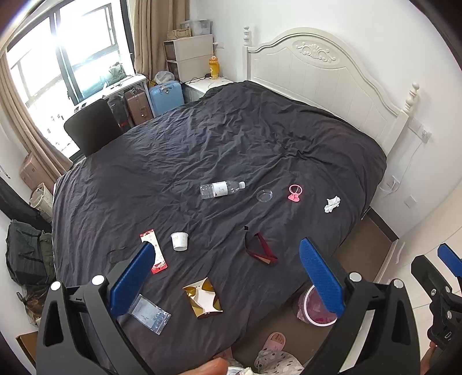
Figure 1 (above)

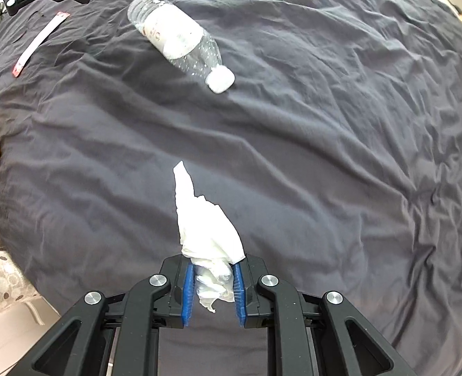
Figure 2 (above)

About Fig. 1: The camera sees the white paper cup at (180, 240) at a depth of 65 centimetres.
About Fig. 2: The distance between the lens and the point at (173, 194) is 22 centimetres.
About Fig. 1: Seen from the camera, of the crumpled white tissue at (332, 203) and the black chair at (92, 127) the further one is the black chair.
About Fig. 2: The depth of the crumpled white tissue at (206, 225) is 10 centimetres.
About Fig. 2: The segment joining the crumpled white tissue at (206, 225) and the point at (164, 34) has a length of 24 centimetres.
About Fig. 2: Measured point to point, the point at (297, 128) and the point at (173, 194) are 15 centimetres apart.
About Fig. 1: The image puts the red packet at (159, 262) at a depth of 65 centimetres.
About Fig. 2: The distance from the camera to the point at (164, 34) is 20 centimetres.
